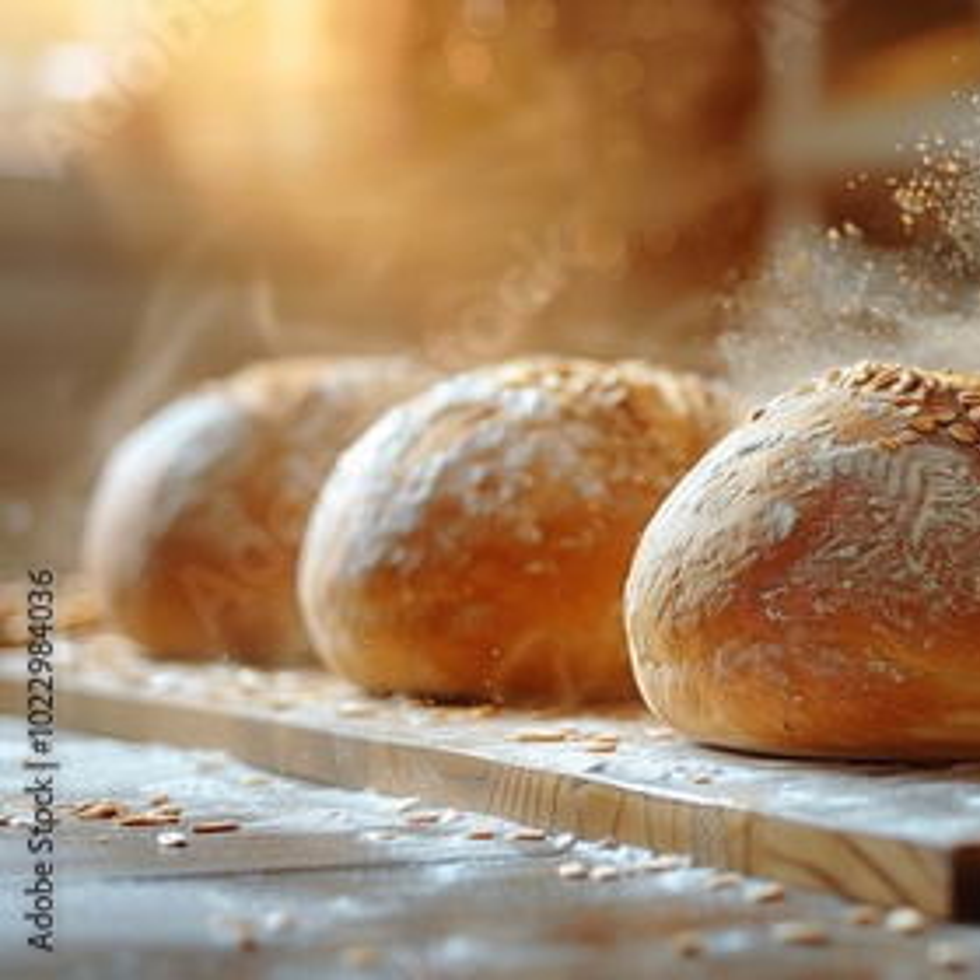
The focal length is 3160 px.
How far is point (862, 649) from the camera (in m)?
0.797
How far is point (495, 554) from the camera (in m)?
0.954
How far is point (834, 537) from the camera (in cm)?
80.7
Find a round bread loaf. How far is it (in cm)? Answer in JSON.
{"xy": [929, 582], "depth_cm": 79.7}
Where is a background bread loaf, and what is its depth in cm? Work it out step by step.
Pixel: (502, 530)
Edges: (327, 663), (694, 376)
Size in the image = √((694 - 327)² + (663 - 376)²) = 466 px
True size ≈ 14.2 cm
Depth = focal length · true size / size in the image = 3160 · 14.2 / 466 = 96.3 cm
